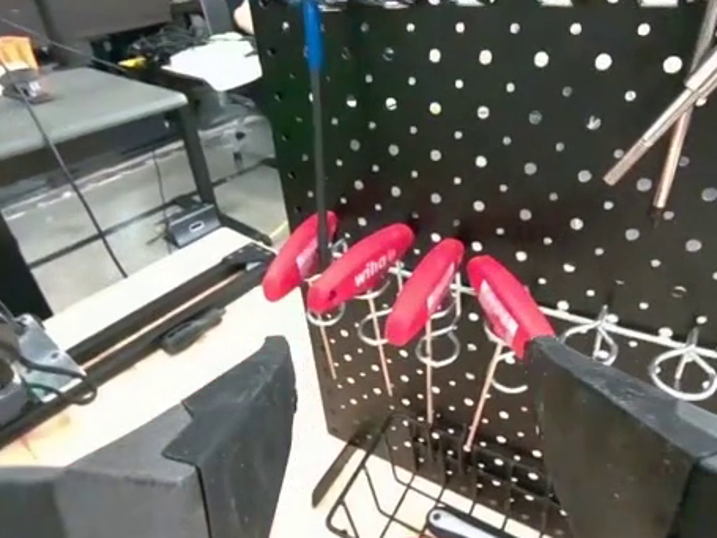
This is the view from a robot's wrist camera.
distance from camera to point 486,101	24 centimetres
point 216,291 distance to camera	71 centimetres
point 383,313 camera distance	35 centimetres
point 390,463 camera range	45 centimetres
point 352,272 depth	27 centimetres
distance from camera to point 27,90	97 centimetres
